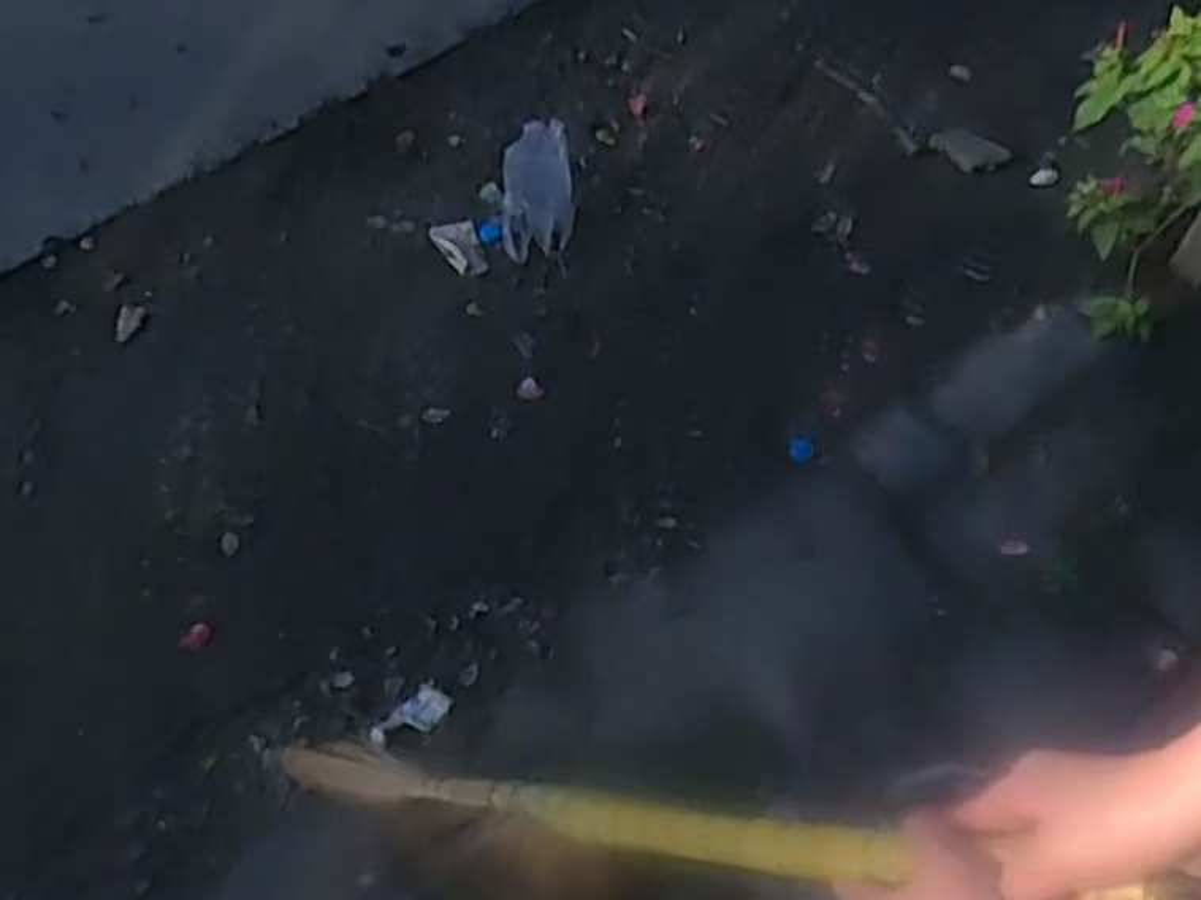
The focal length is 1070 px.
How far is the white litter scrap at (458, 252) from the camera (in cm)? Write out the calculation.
Edges: (450, 223), (471, 276)
Physical size ≈ 8.6 cm
Size in pixels = √((471 − 450)² + (276 − 223)²) = 57 px
Depth = focal length × physical size / size in pixels = 1070 × 8.6 / 57 = 161.4 cm
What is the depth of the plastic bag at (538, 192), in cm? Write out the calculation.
Edges: (528, 121), (526, 262)
Physical size ≈ 21.6 cm
Size in pixels = √((528 − 526)² + (262 − 121)²) = 141 px
Depth = focal length × physical size / size in pixels = 1070 × 21.6 / 141 = 163.9 cm
